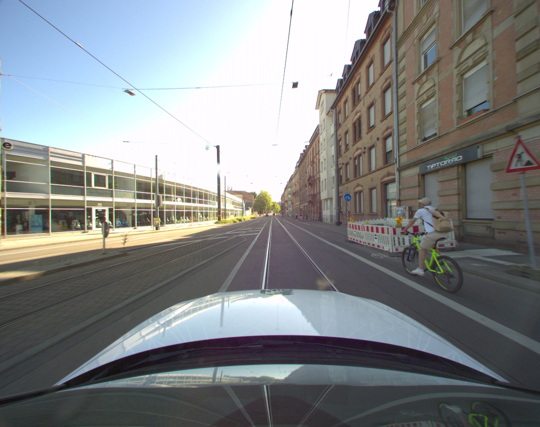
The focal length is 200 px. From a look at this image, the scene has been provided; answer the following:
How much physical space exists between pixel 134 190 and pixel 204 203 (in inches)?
701

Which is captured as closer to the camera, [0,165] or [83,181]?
[0,165]

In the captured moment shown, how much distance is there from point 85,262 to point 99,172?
19222mm

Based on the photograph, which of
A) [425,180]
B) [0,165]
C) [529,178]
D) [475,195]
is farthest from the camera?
[0,165]

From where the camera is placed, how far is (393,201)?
13.8 meters

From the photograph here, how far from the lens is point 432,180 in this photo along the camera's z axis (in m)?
10.4

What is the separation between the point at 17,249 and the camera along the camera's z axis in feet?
35.7

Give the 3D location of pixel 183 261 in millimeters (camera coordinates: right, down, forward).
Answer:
(-2826, 1531, 6352)

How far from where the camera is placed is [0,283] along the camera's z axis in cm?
458

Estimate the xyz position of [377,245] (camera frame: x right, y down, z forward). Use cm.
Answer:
(425, 136, 827)

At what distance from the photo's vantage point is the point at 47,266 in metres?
5.58

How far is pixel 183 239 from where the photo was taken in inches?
483

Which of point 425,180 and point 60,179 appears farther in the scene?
point 60,179

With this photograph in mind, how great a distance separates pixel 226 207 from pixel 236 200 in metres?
14.2

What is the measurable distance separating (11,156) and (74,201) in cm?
488

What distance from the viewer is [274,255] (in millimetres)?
7161

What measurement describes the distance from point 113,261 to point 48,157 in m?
17.5

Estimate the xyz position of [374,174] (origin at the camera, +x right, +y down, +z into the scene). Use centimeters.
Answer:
(780, -288, 1567)

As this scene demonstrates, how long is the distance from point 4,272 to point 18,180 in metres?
18.1

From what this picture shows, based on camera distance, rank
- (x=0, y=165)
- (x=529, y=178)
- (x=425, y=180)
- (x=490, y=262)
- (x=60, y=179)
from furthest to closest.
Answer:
(x=60, y=179) > (x=0, y=165) > (x=425, y=180) > (x=529, y=178) > (x=490, y=262)

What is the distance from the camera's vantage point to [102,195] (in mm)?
19687

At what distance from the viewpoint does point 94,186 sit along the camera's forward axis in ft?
74.5
